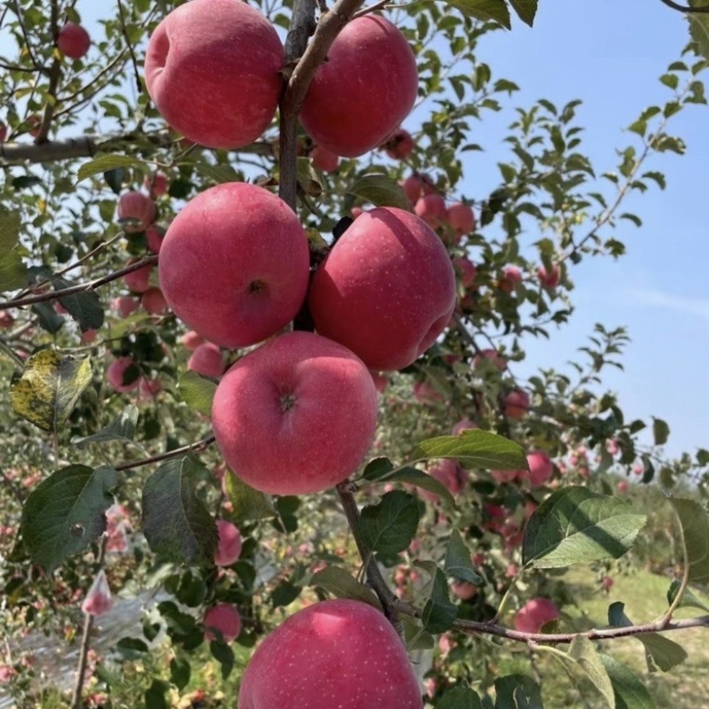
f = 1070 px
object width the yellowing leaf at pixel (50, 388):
0.039 m
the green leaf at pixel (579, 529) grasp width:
0.044 m
